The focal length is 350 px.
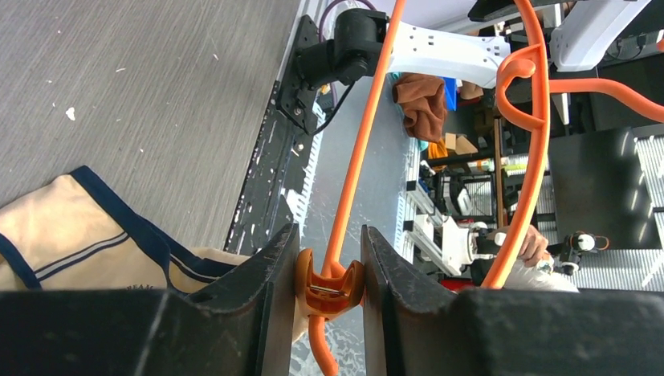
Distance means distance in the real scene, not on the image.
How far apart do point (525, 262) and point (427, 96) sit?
2.093 ft

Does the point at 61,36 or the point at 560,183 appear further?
the point at 560,183

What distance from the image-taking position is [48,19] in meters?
0.280

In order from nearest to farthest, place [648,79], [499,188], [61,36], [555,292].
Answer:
[555,292] → [61,36] → [499,188] → [648,79]

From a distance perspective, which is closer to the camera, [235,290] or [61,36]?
[235,290]

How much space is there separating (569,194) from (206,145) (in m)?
3.889

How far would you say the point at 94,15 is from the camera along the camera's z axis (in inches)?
12.17

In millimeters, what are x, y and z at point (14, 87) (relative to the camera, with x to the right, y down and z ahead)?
(-237, -74, 256)

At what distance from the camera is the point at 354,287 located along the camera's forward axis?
12.1 centimetres

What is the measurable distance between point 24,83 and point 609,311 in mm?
359

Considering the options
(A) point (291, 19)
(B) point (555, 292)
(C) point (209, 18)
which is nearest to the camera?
(B) point (555, 292)

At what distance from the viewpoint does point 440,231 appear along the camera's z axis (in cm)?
108.0

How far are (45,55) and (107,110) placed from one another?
57 millimetres

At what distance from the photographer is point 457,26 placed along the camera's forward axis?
0.813m

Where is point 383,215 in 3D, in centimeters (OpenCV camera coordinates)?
(11.5, 6.2, 77.8)

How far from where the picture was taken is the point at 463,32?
2.631 feet

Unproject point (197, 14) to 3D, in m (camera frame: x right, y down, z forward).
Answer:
(-0.158, -0.204, 0.406)

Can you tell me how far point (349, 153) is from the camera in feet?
2.219

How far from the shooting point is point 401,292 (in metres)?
0.077

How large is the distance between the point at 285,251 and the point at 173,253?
26.4cm

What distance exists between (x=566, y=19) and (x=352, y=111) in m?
0.373

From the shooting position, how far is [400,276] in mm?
87

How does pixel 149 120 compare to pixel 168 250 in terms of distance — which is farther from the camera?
pixel 149 120
